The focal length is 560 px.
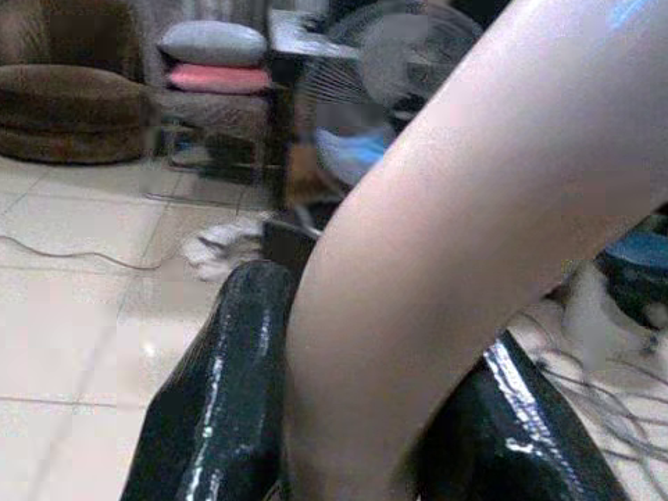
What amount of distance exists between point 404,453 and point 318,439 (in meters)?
0.01

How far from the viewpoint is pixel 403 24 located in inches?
41.37

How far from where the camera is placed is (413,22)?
1052mm

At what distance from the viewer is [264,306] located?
0.07 metres

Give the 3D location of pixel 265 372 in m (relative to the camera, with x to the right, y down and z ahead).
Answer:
(-0.007, 0.013, 0.061)

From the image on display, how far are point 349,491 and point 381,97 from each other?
1.07 metres

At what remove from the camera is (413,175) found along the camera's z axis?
0.06 m

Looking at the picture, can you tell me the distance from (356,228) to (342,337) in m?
0.01

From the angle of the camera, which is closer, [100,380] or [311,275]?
[311,275]

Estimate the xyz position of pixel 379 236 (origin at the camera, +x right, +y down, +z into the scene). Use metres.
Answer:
(0.005, -0.002, 0.061)

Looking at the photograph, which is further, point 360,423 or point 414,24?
point 414,24

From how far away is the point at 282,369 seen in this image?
6.5 centimetres

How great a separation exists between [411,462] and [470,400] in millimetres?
14

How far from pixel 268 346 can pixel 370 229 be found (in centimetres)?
1.8

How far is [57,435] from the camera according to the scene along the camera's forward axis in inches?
38.63

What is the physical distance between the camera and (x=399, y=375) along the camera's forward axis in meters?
0.06

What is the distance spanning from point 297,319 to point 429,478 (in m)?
0.03

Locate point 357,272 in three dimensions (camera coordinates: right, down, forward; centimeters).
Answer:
(0.2, 0.2, 6.2)

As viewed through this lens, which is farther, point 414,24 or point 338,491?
point 414,24

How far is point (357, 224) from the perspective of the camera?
6.3 centimetres

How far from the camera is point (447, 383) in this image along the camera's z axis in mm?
65
